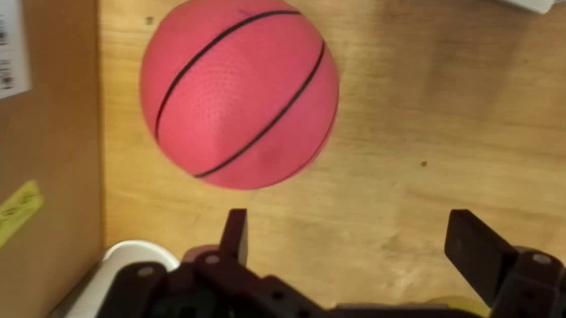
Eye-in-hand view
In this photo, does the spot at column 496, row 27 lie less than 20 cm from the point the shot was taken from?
Nope
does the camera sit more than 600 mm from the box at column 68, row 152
Nope
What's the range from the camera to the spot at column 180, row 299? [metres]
~0.110 m
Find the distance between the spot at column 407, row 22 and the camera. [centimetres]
~25.7 cm
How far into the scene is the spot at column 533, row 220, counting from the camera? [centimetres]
~29.5 cm
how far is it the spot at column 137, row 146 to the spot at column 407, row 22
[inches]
~9.5 in
